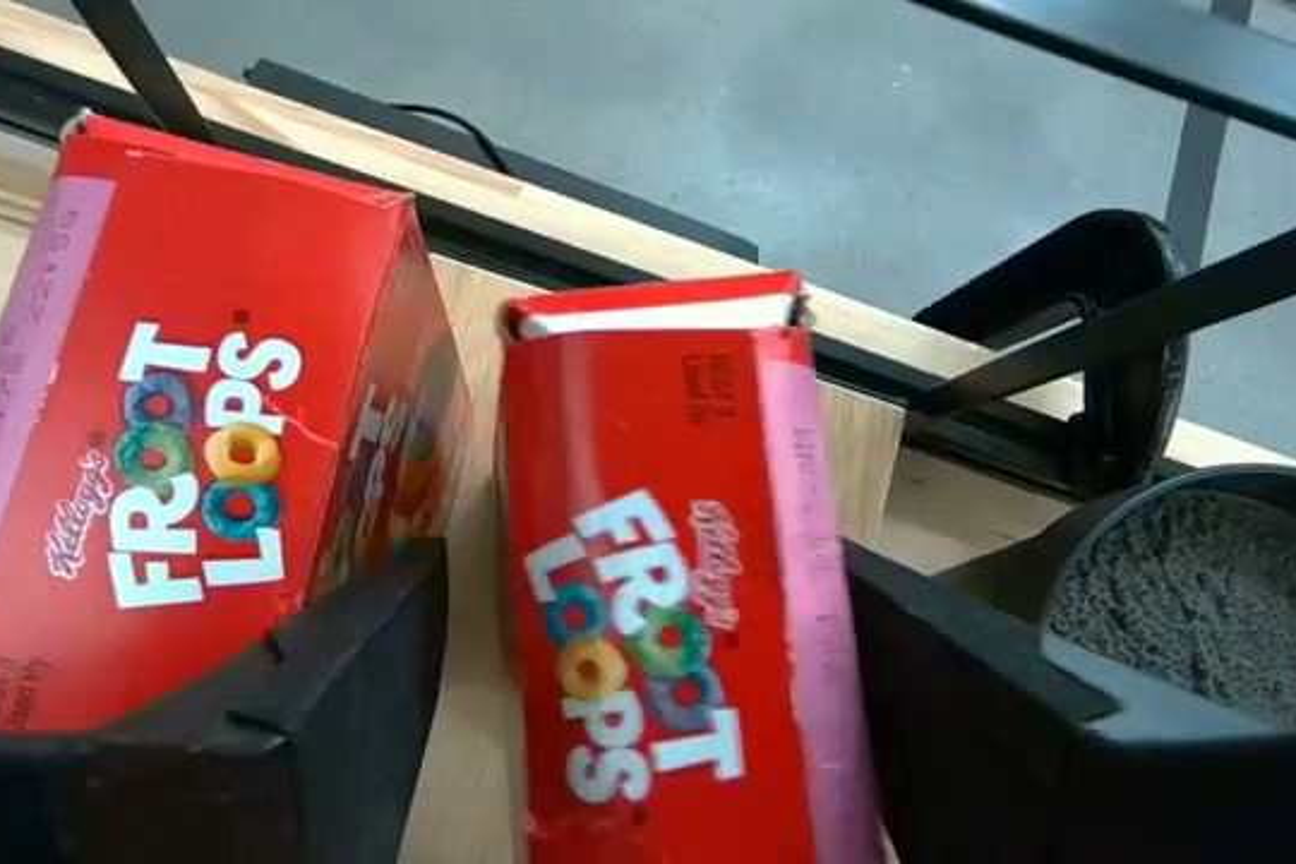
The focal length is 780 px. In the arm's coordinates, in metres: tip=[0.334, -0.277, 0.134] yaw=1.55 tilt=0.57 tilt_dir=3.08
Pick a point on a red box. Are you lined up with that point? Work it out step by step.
Red box: at (656, 361)
Spot straight below the gripper: (637, 565)
Error right in the image ≈ -0.001 m
Error up in the image ≈ 0.020 m
Image right, in the arm's axes = (cos(yaw), sin(yaw)) = (cos(1.55), sin(1.55)) = (0.021, 1.000)
Image up, in the arm's axes = (-sin(yaw), cos(yaw)) = (-1.000, 0.021)
Move = error right × image right + error up × image up = -0.001 × (0.021, 1.000) + 0.020 × (-1.000, 0.021) = (-0.020, -0.001) m
Target = tip + move = (0.334, -0.277) + (-0.020, -0.001) = (0.314, -0.278) m
Distance to move = √((-0.020)² + (-0.001)²) = 0.02002 m
Lined up (within 0.02 m)? 0.02002 ≥ 0.02, so no
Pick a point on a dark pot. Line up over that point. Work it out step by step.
Dark pot: at (1196, 577)
Spot straight below the gripper: (637, 565)
Error right in the image ≈ 0.135 m
Error up in the image ≈ 0.001 m
Image right, in the arm's axes = (cos(yaw), sin(yaw)) = (cos(1.55), sin(1.55)) = (0.021, 1.000)
Image up, in the arm's axes = (-sin(yaw), cos(yaw)) = (-1.000, 0.021)
Move = error right × image right + error up × image up = 0.135 × (0.021, 1.000) + 0.001 × (-1.000, 0.021) = (0.002, 0.135) m
Target = tip + move = (0.334, -0.277) + (0.002, 0.135) = (0.336, -0.142) m
Distance to move = √(0.002² + 0.135²) = 0.135 m
Lined up before the move (within 0.02 m)? 0.135 ≥ 0.02, so no
